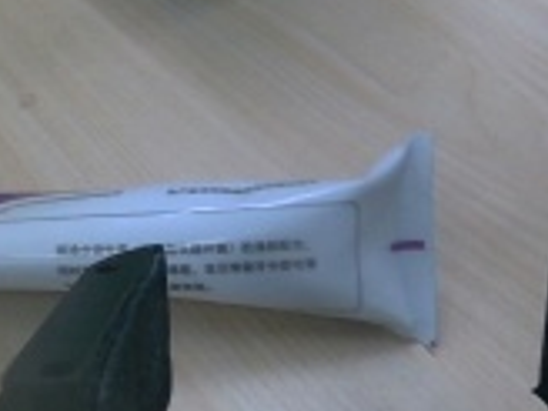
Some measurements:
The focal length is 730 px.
Which of pixel x=118, y=319 and pixel x=322, y=15 is at the greater distance from the camera? Tell me briefly.
Answer:
Pixel x=322, y=15, I'd say.
Which of pixel x=165, y=125 and pixel x=58, y=379 is at the greater distance from the camera? Tell me briefly.
Answer:
Pixel x=165, y=125, I'd say.
How far is pixel x=148, y=138 from me, looking through this camera (cm)? A rough figure will do. Tell me briefly.
Answer:
It's roughly 21 centimeters from the lens.
Camera distance of pixel x=429, y=58 (cm)? A rough figure will do. Tell me briefly.
Answer:
That's 21 centimeters.
How far away from the viewer does pixel x=452, y=61 sit (cm)? A rough figure will do. Tell me briefly.
Answer:
I'd say 21 centimeters.
